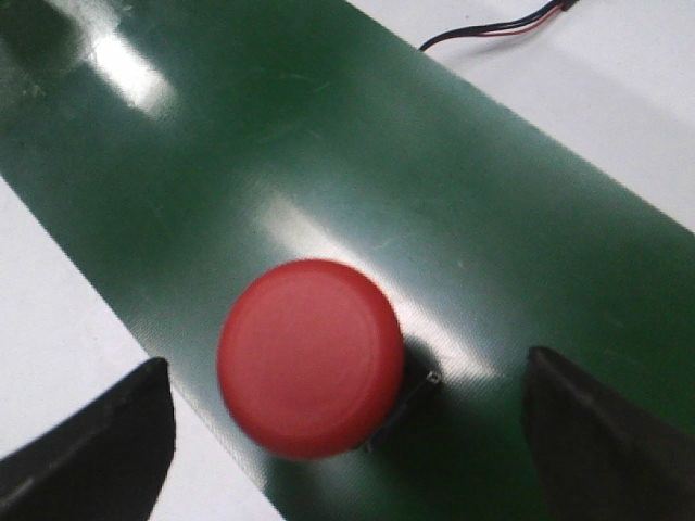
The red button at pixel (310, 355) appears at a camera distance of 4 inches.
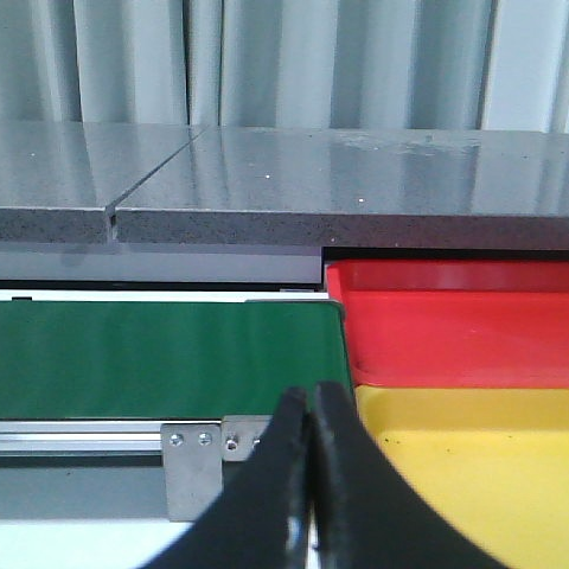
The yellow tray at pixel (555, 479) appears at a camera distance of 15 inches.
